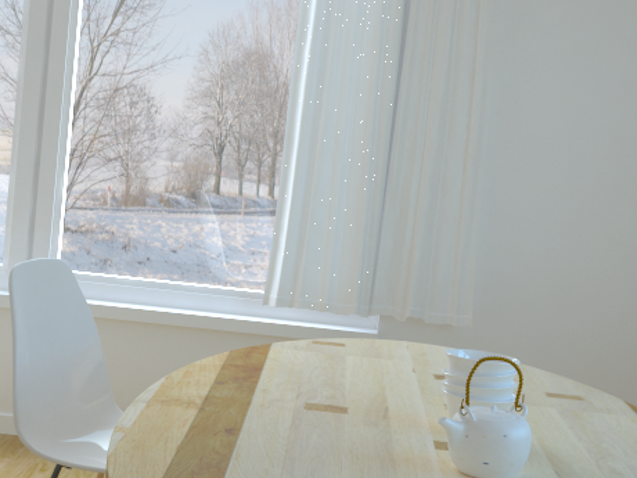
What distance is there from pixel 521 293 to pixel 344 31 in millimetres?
1196

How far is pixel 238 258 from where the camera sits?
477 centimetres

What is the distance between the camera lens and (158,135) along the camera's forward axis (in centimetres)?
474

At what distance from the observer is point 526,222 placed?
4.64 m

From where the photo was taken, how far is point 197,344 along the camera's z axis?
4.71m

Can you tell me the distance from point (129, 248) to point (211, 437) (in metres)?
2.62

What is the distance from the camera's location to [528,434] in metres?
2.14

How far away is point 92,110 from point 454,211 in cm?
144

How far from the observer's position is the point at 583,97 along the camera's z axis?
15.1 feet

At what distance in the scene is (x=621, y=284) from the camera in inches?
183

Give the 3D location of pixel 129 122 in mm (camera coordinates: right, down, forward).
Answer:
(-725, -447, 4736)

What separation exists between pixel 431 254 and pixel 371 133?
504 millimetres

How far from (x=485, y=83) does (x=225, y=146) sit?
1.02 meters

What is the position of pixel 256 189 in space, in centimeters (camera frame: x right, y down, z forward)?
(-24, -19, 475)

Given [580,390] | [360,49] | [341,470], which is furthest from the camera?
[360,49]

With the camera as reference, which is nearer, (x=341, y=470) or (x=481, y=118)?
(x=341, y=470)

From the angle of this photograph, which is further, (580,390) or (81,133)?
(81,133)

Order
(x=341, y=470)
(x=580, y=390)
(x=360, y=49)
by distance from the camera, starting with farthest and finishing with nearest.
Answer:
(x=360, y=49) → (x=580, y=390) → (x=341, y=470)

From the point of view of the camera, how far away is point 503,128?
461cm

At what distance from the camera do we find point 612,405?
2873 mm

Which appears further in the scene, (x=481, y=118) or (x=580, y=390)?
(x=481, y=118)

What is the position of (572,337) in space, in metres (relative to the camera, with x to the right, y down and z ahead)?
(0.98, 0.38, 4.67)

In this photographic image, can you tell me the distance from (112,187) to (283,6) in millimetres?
957
